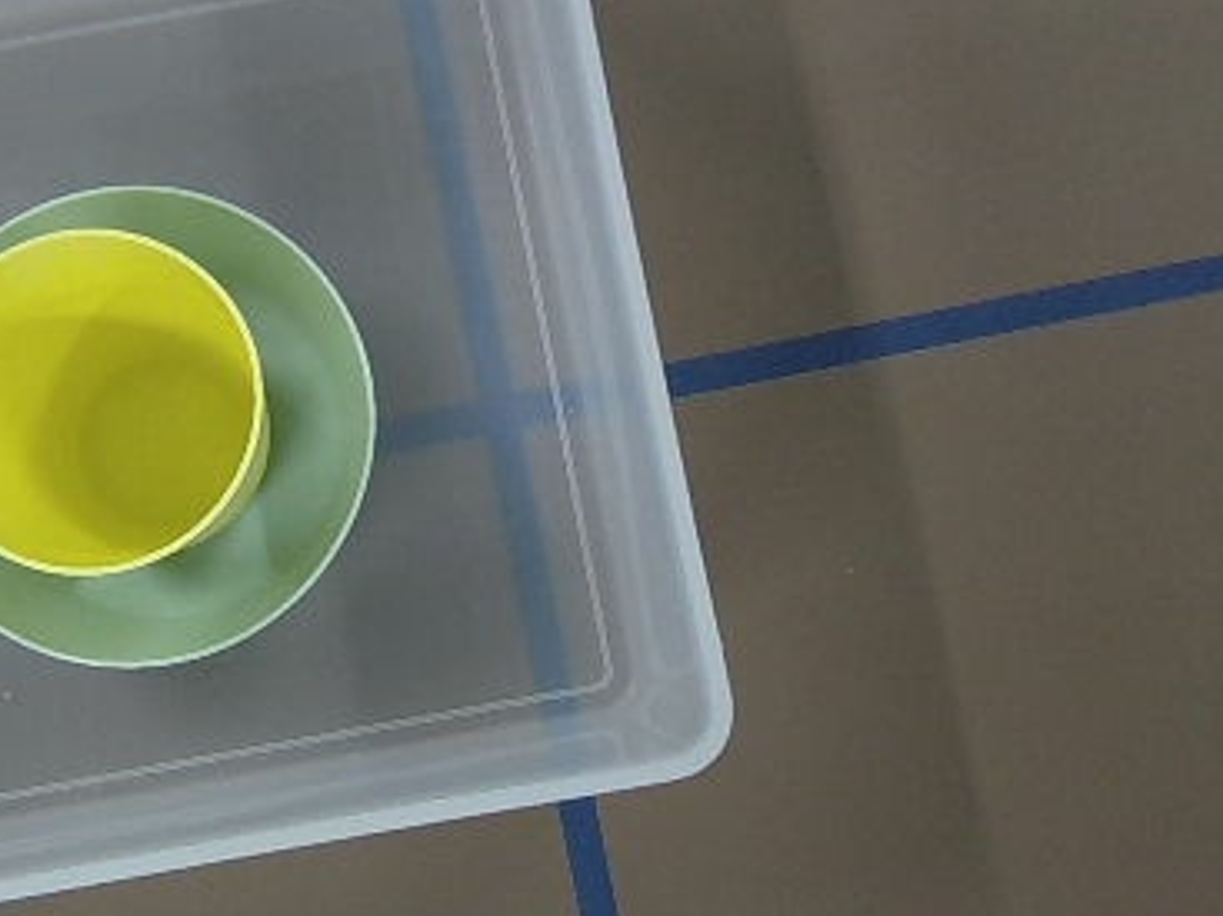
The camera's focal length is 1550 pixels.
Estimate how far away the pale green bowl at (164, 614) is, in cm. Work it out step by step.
Physical size ~ 11.9 cm
Edge pixels: (133, 188), (133, 667)
Apparent size = 667 - 188 = 479 px
Distance from the camera = focal length * physical size / apparent size = 1550 * 11.9 / 479 = 38.5 cm
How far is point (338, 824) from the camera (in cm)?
31.6
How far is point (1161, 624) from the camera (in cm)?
41.5
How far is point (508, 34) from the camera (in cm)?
43.2
